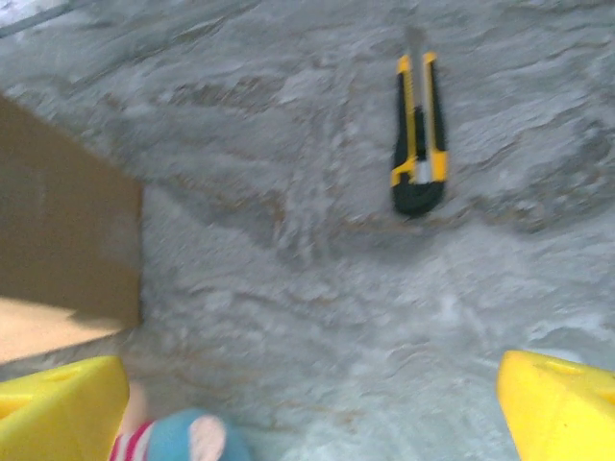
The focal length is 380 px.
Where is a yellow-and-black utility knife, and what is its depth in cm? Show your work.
Position in the image: (419, 172)
Opposite edges: (398, 134), (445, 134)
Apparent size = 445 - 398 = 47 px
Actual size ~ 3.4 cm
Distance from the camera = focal length * actual size / apparent size = 380 * 3.4 / 47 = 27.5 cm
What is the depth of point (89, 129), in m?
0.40
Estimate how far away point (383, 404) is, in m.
0.24
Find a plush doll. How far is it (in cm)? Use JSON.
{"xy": [190, 434], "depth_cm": 20.8}
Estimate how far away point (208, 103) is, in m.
0.37
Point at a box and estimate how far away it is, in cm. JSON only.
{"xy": [69, 206], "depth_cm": 25.8}
